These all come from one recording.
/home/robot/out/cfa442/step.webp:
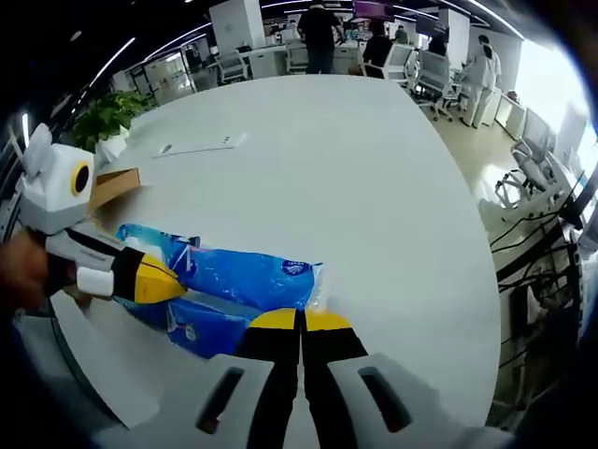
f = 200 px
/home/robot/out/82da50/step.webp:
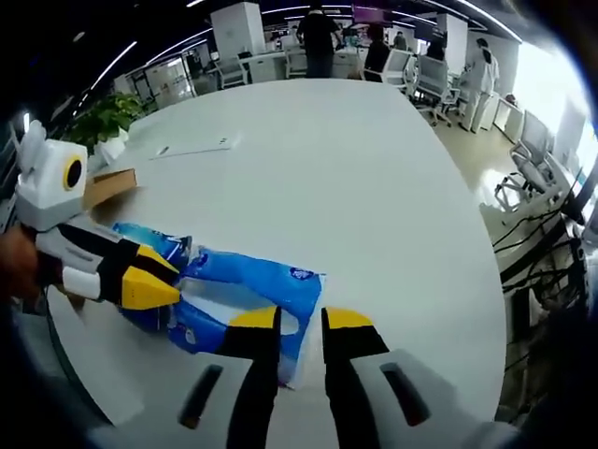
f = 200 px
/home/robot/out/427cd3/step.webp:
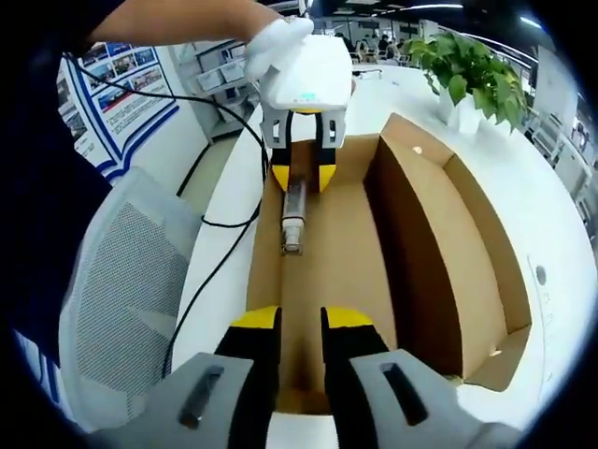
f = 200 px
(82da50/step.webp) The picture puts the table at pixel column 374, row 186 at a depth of 26 cm.
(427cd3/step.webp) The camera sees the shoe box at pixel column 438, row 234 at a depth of 14 cm.
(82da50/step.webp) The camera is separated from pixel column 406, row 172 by 27 cm.
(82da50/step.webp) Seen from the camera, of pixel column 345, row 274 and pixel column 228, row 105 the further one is pixel column 228, row 105.
